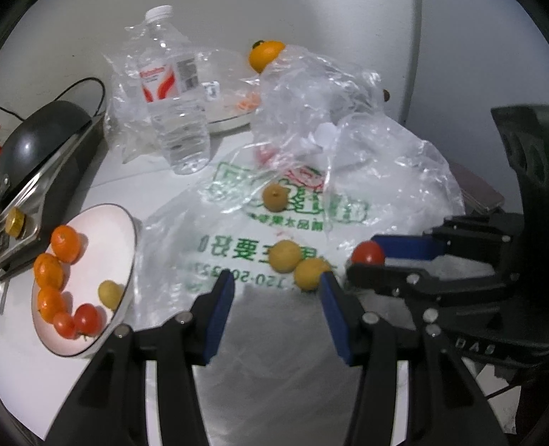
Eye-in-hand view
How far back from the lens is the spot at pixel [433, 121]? approx. 15.5in
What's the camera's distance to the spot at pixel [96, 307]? approx. 5.5in
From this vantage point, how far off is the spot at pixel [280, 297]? approx. 6.2in
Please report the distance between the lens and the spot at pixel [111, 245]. approx. 7.3in
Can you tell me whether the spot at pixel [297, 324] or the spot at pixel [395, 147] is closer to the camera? the spot at pixel [297, 324]
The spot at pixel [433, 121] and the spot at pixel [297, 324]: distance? approx. 22.2in
